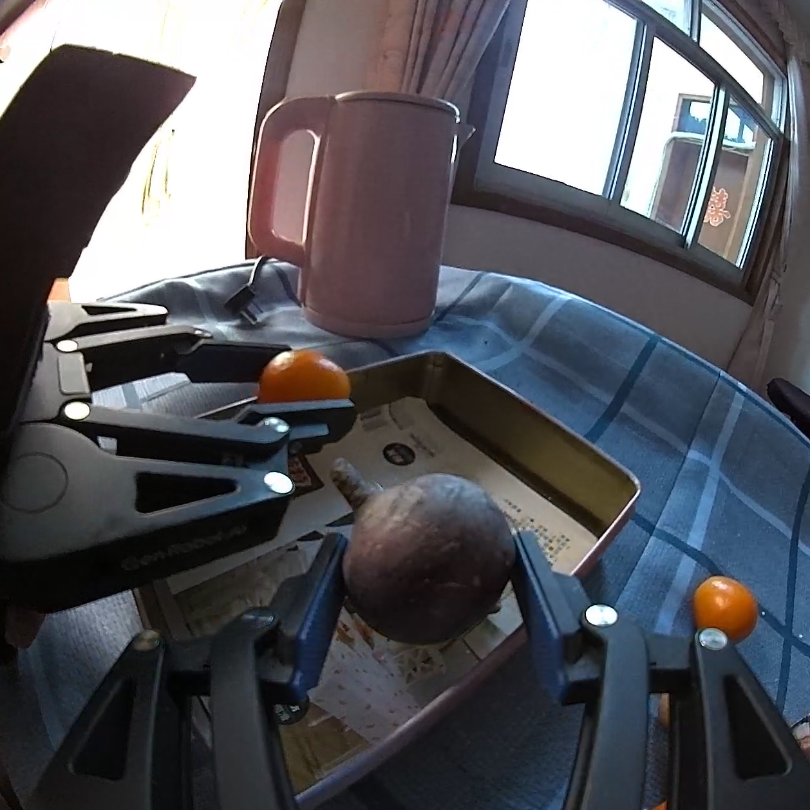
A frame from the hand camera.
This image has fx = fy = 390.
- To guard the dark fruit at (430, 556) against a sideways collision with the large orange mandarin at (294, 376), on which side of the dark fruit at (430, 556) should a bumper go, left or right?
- left
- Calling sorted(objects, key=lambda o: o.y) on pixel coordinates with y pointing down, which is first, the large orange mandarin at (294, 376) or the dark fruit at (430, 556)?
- the large orange mandarin
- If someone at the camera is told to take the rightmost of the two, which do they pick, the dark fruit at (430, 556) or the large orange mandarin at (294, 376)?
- the dark fruit
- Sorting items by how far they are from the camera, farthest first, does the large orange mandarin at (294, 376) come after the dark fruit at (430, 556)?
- no
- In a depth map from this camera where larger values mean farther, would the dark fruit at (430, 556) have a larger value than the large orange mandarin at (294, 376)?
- no
